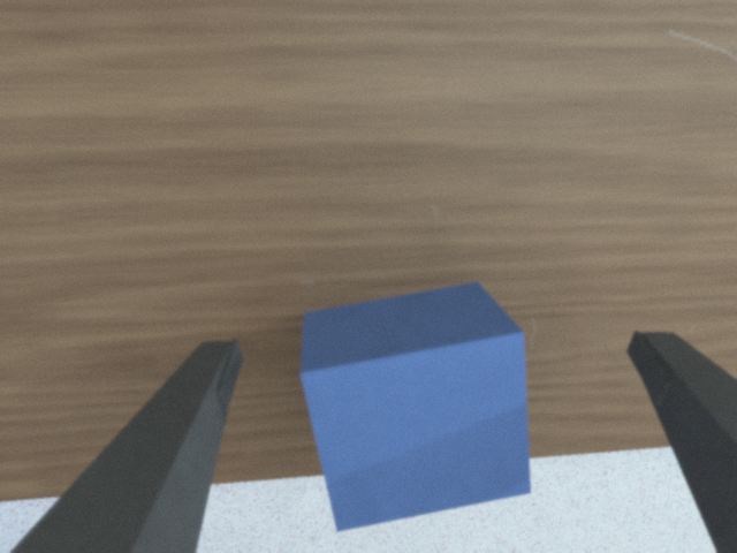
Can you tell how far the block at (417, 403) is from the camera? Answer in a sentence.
The camera is separated from the block at (417, 403) by 10 cm.
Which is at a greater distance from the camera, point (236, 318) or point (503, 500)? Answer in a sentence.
Of point (236, 318) and point (503, 500), the more distant from the viewpoint is point (503, 500).
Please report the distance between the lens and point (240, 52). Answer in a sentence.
Point (240, 52) sits 10 cm from the camera.
